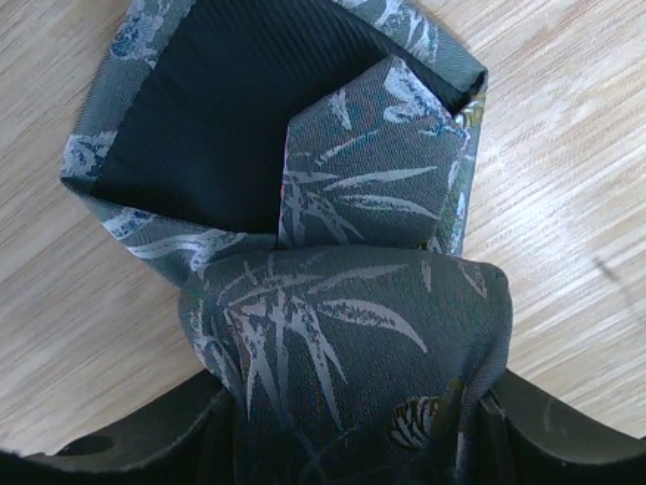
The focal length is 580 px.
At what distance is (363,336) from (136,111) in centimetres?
5.3

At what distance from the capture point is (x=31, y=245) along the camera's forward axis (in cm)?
12.2

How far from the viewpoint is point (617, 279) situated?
0.166m

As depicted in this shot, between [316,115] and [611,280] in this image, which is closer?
[316,115]

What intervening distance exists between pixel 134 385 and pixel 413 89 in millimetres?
113

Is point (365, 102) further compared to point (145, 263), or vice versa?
point (145, 263)

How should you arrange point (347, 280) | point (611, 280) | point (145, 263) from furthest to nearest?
1. point (611, 280)
2. point (145, 263)
3. point (347, 280)

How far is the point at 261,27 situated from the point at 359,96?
19mm

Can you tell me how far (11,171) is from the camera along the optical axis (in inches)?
4.32

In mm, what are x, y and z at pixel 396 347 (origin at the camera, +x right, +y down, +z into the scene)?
(11, 16, 86)

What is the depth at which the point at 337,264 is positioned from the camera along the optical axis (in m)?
0.093

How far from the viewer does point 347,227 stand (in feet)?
0.342

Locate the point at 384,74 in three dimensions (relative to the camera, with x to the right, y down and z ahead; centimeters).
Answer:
(1.0, -2.8, 9.5)

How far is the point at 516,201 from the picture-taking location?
5.38 inches

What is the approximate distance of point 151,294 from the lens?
0.138m

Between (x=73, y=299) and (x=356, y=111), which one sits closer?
(x=356, y=111)

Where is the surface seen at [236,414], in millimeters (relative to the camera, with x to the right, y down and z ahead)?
(-12, 24, 80)

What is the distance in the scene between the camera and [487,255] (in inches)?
5.86

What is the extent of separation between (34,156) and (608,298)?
0.516 ft

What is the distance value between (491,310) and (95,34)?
78mm

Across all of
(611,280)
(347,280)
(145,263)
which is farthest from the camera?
(611,280)

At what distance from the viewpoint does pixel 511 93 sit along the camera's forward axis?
0.115 m

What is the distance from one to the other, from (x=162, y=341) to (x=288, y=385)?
0.071 m
